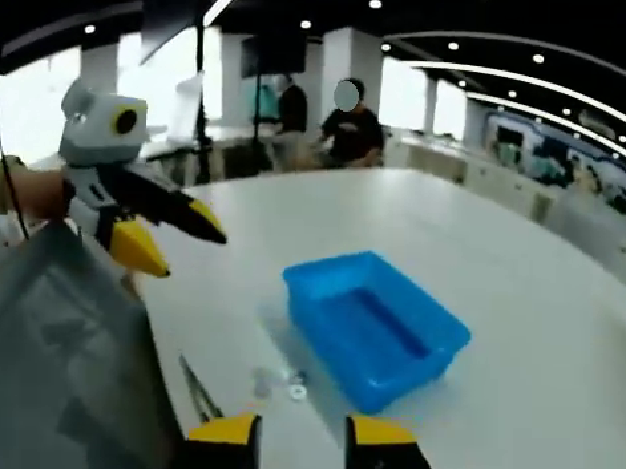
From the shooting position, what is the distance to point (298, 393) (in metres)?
0.213

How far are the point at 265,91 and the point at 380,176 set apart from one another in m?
1.323

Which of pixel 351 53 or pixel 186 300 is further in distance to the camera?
pixel 351 53

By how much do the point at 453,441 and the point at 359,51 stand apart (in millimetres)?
4517

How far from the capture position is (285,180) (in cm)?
85.5

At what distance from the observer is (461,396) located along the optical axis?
21.2 centimetres

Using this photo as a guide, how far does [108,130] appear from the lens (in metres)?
0.174

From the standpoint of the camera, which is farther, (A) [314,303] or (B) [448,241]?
(B) [448,241]

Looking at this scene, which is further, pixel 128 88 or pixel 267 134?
pixel 128 88

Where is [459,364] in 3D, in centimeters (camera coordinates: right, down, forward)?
(16.1, 13.3, 25.0)

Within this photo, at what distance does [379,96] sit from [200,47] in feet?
12.714

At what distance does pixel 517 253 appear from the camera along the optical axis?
0.539 meters

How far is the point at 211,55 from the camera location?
133.22 inches

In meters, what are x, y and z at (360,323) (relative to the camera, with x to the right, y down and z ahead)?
(0.054, 0.098, 0.299)

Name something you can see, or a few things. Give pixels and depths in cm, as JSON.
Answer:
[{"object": "washers", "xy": [283, 381], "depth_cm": 22.4}]

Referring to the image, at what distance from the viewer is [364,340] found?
0.276m

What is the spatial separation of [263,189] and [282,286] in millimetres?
444

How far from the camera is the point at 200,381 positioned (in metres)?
0.213
